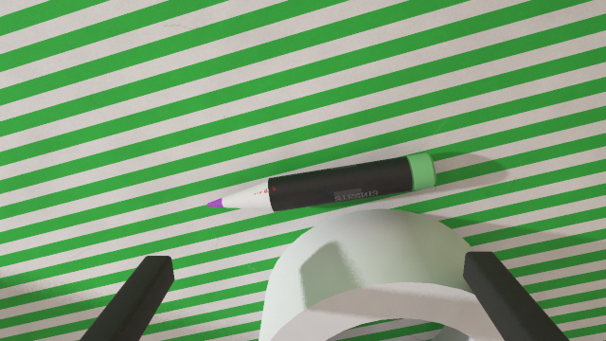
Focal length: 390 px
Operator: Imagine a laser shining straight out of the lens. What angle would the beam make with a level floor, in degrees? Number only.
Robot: 67
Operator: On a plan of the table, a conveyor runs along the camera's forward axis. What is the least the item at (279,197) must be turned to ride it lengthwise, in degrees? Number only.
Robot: 77
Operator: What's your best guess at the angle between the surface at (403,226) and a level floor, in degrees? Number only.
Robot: 90
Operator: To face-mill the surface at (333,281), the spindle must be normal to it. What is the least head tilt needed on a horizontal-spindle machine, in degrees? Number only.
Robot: 0
